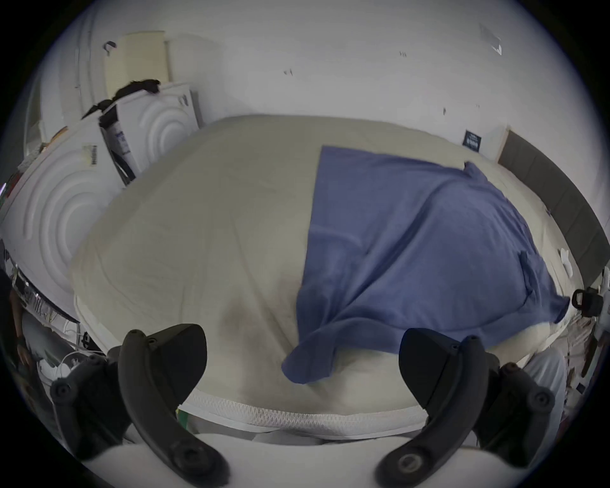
Query: Depth estimate for the surface at (147, 210), please.
Options: 297mm | 166mm
Result: 297mm
Query: Which is the more faraway one, the surface at (285, 97) or the surface at (302, 287)?
Options: the surface at (302, 287) | the surface at (285, 97)
Result: the surface at (285, 97)
Query: Depth estimate for the surface at (407, 185), please.
Options: 204mm | 129mm | 324mm
Result: 324mm
